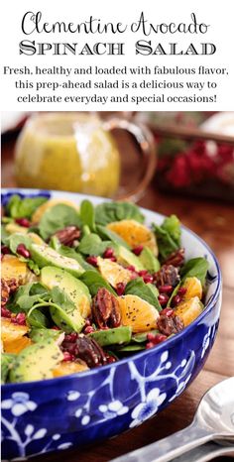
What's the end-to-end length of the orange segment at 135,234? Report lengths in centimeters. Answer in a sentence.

I'd guess 4.9 cm.

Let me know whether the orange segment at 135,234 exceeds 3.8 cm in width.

no

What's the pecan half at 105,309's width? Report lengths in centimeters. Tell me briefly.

roughly 2.1 cm

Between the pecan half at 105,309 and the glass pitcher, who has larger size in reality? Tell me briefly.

The glass pitcher, in real size.

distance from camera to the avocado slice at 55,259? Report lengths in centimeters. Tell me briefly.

97.0 cm from the camera.

